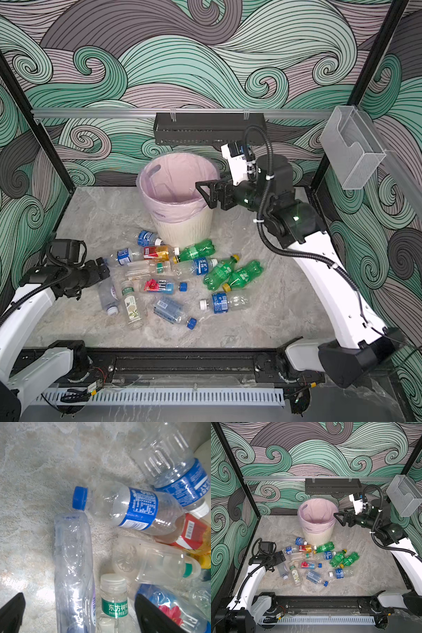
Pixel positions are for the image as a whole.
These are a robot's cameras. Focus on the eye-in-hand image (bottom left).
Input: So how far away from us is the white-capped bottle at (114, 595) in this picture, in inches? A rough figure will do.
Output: around 7 inches
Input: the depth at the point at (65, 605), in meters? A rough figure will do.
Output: around 0.14 meters
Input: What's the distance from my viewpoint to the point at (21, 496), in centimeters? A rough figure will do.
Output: around 15 centimeters
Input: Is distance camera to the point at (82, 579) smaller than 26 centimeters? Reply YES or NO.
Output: YES
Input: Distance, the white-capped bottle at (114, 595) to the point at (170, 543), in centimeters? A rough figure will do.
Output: around 12 centimeters
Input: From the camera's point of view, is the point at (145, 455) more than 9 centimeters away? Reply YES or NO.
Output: YES
